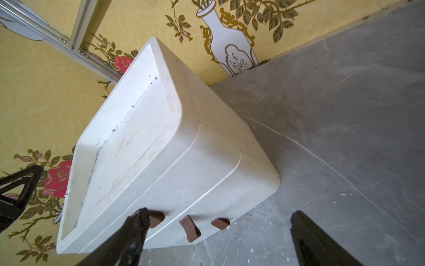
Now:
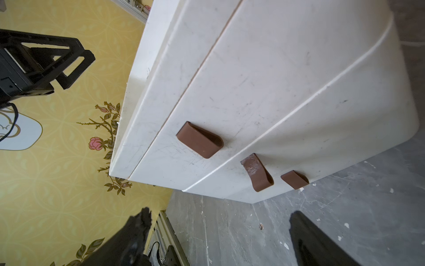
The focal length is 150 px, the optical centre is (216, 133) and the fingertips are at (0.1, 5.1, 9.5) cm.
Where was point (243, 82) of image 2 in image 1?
[173, 188]
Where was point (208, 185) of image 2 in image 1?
[155, 240]
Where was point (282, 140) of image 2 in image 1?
[204, 205]
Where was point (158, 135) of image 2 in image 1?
[115, 220]
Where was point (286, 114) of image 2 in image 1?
[202, 194]
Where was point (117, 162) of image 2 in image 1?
[73, 242]
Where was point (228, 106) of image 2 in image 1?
[166, 198]
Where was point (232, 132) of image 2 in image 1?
[171, 207]
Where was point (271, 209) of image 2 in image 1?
[209, 247]
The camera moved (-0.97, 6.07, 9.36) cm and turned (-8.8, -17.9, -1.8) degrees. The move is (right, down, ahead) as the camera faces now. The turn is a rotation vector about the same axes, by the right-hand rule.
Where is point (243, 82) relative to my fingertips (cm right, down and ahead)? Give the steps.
Match in image 1: (173, 188)
Lens distortion: small, but non-square pixels can throw off triangulation
Depth ≈ 9.3 cm
Right of the camera ≈ 1.7 cm
Down from the camera ≈ -3.0 cm
From the fingertips = (right, down, depth) - fingertips = (1.7, -3.0, 9.3) - (0.1, 5.1, 9.5) = (1.6, -8.1, -0.2) cm
Between the fingers? no
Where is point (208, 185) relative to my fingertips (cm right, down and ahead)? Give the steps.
Match in image 1: (155, 240)
Lens distortion: small, but non-square pixels can throw off triangulation
Depth ≈ 20.3 cm
Right of the camera ≈ -1.1 cm
Down from the camera ≈ 6.6 cm
From the fingertips = (right, down, depth) - fingertips = (-1.1, 6.6, 20.3) - (0.1, 5.1, 9.5) = (-1.2, 1.5, 10.8) cm
Between the fingers? no
